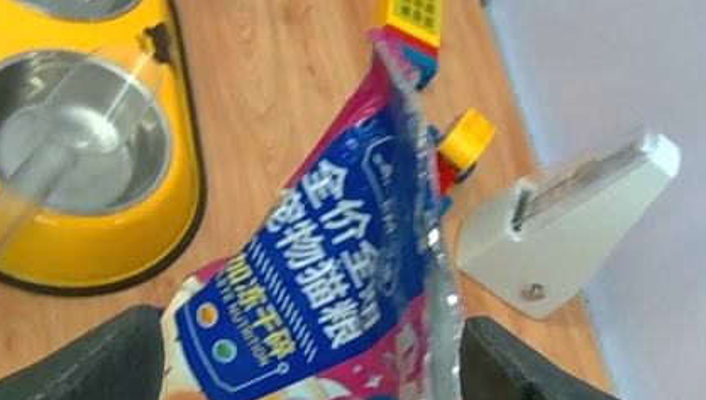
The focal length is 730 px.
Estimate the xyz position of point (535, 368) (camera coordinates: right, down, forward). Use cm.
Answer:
(2.7, 2.5, 10.6)

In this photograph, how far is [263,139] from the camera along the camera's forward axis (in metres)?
0.647

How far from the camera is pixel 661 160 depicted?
565mm

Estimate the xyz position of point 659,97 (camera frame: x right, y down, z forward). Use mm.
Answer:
(299, -99, 718)

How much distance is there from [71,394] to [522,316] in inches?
24.69

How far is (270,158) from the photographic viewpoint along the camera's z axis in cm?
64.0

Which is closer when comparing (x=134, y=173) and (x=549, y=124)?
(x=134, y=173)

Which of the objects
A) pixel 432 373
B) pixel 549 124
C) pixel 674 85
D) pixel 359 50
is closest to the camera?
pixel 432 373

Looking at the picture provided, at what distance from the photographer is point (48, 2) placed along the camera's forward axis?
1.835 ft

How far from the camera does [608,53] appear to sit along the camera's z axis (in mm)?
778

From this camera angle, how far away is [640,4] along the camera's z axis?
752 millimetres

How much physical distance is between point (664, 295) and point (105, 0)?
56.2 centimetres

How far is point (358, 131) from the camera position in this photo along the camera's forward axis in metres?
0.331

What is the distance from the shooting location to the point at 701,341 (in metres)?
0.645

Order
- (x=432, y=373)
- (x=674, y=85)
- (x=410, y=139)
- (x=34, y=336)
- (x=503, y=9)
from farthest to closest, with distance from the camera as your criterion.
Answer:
(x=503, y=9)
(x=674, y=85)
(x=34, y=336)
(x=410, y=139)
(x=432, y=373)

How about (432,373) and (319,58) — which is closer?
(432,373)

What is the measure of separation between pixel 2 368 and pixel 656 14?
66.2 cm

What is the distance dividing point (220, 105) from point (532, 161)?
0.365 metres

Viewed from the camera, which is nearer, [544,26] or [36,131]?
[36,131]

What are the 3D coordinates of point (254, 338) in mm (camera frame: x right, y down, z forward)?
(-48, 68, 352)

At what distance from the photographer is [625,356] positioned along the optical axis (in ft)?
2.336

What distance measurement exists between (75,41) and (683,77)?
0.543 meters

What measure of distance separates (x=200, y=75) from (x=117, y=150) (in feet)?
0.514
